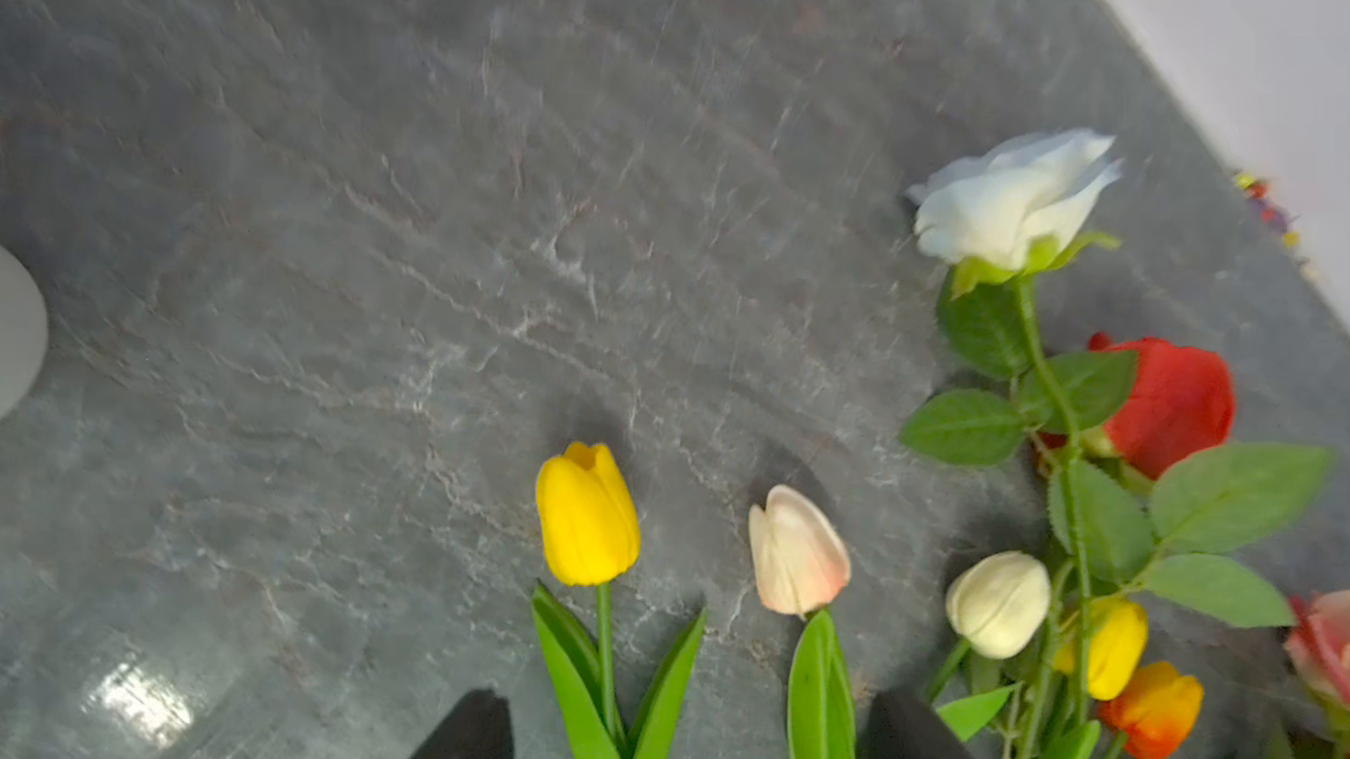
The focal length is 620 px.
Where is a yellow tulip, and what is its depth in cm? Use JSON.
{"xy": [584, 504], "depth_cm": 21.0}
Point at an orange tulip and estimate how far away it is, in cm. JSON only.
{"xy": [1158, 706], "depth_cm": 28.6}
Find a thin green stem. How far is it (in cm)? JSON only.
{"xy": [609, 690], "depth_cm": 22.4}
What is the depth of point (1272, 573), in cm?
35.5
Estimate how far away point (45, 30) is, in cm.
20.0
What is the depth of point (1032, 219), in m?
0.245
